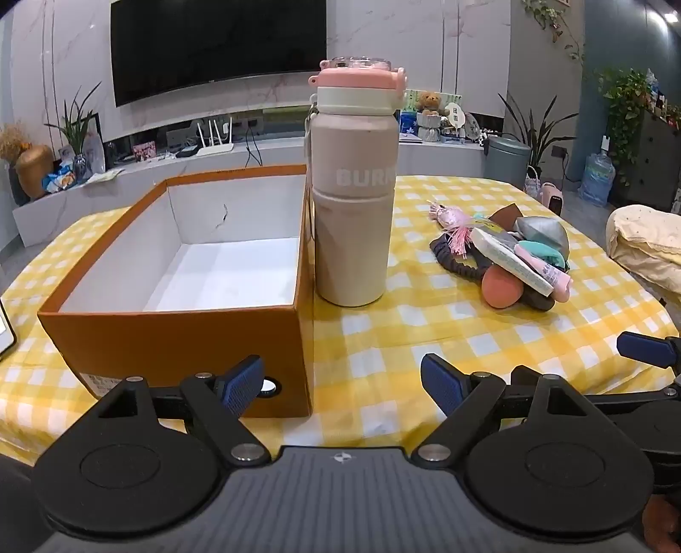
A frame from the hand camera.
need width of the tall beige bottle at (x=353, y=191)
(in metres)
0.081 metres
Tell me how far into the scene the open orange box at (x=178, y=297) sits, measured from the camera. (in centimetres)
34.5 centimetres
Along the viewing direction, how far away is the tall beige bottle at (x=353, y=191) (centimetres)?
26.0 centimetres
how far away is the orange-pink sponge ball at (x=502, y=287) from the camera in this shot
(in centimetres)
32.0 centimetres
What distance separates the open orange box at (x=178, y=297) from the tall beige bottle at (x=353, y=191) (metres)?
0.241 metres
